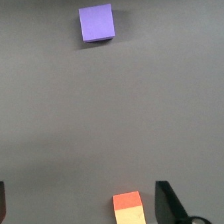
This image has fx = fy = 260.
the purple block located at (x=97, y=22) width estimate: 6.2 centimeters
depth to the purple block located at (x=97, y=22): 47.9 centimeters
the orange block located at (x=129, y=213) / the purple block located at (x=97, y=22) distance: 39.5 centimeters
